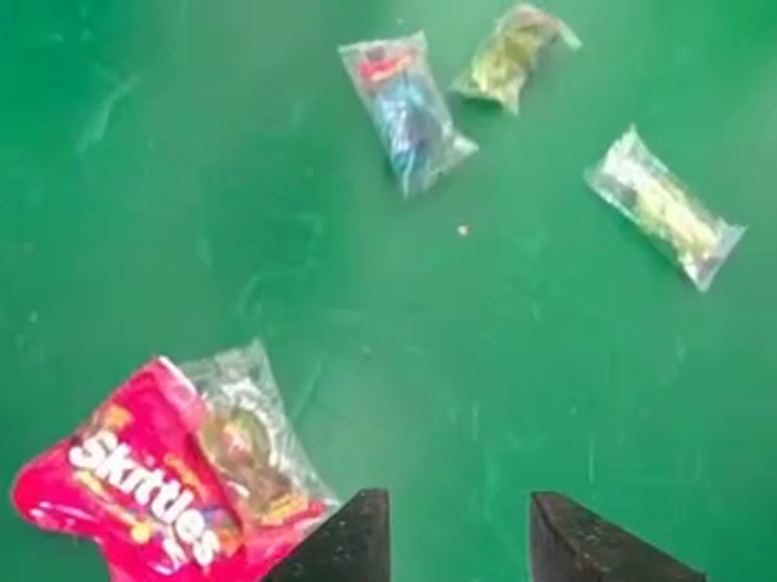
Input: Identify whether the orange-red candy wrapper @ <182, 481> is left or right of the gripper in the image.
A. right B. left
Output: B.
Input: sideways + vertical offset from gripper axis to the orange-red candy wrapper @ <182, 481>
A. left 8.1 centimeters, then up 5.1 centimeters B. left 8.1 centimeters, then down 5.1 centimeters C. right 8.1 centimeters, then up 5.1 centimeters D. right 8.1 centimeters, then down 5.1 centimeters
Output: B.
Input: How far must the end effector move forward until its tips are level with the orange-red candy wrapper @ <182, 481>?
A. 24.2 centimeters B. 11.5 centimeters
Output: B.
